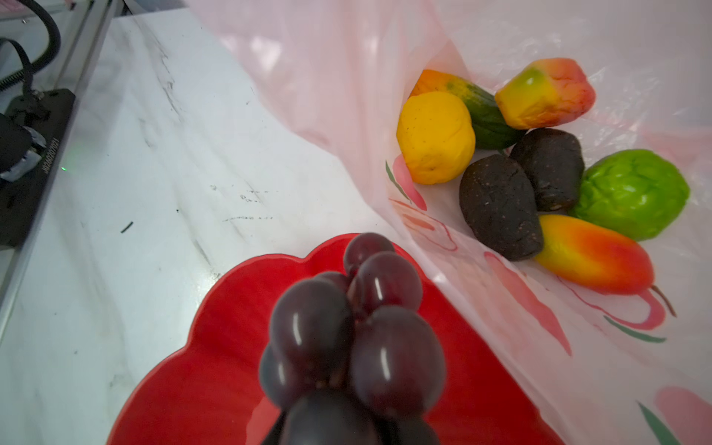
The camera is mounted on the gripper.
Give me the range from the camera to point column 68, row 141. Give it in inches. The depth is 11.4in.
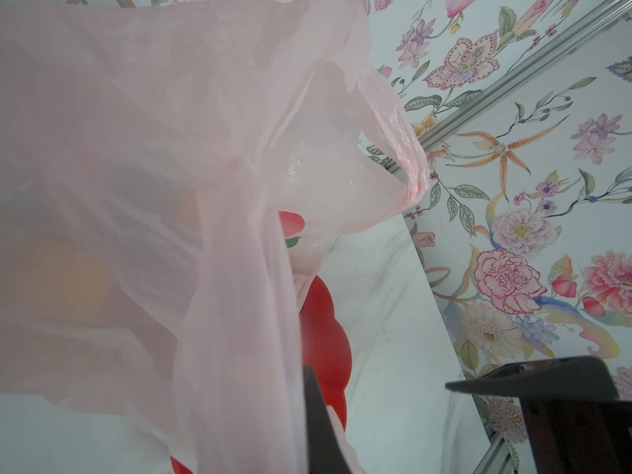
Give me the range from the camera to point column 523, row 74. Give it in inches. The depth is 26.7in.
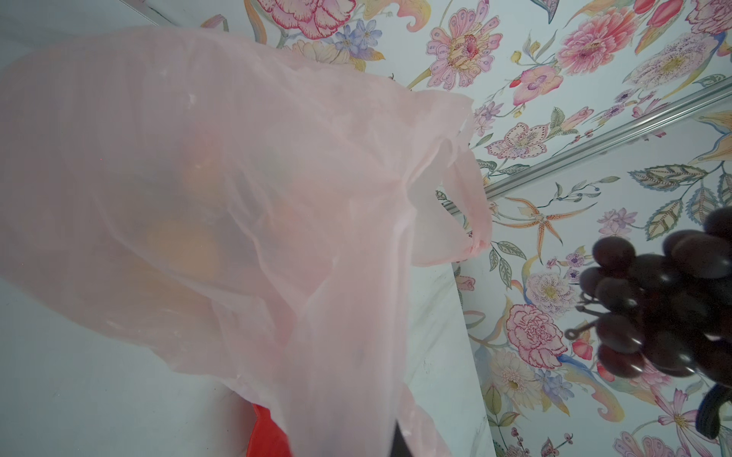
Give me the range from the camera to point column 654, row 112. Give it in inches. The depth is 25.1in.
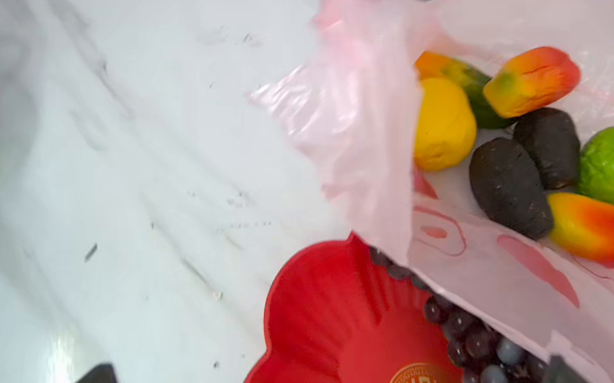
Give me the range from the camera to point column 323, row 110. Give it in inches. The depth is 6.1in.
